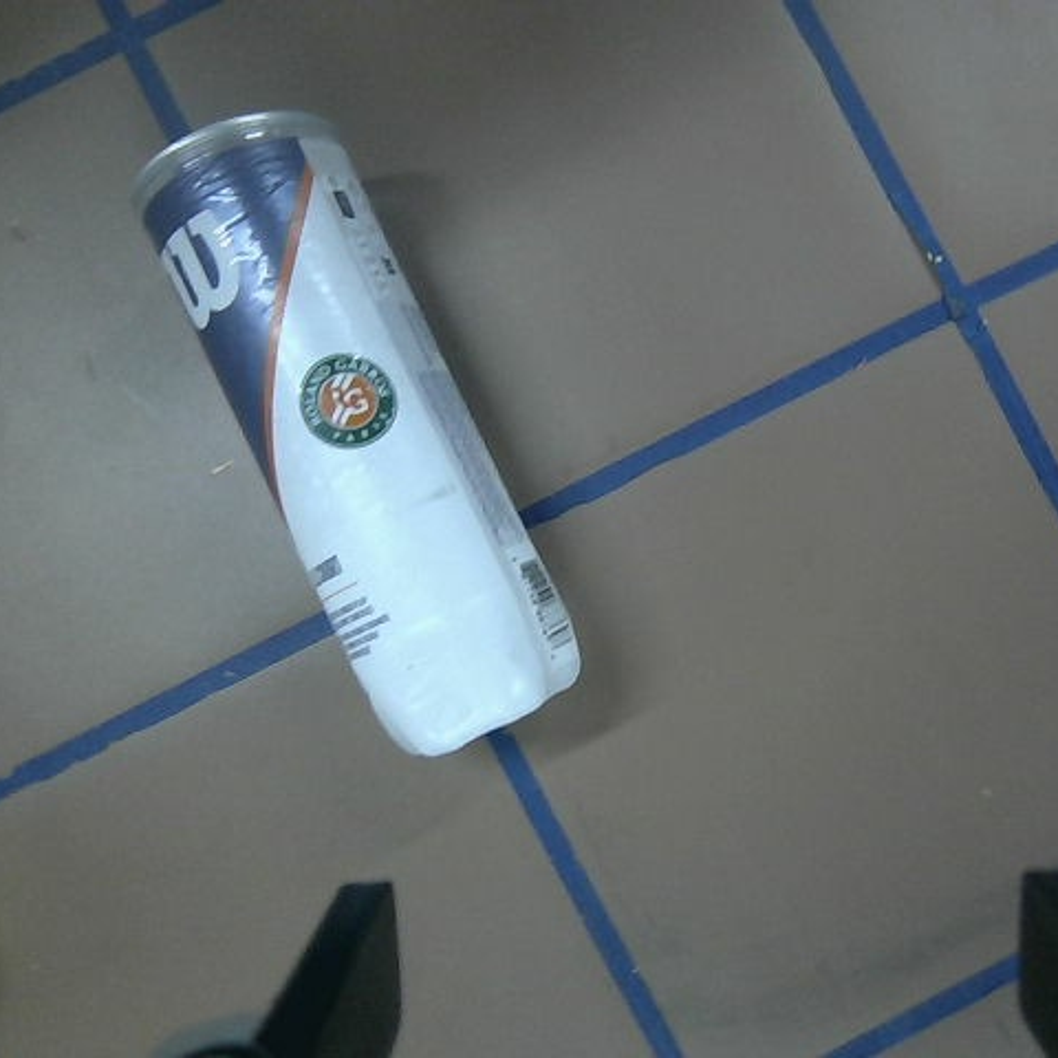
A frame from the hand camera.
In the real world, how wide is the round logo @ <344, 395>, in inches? Approximately 1.2 in.
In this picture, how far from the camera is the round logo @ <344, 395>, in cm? Roughly 32.4 cm from the viewpoint.
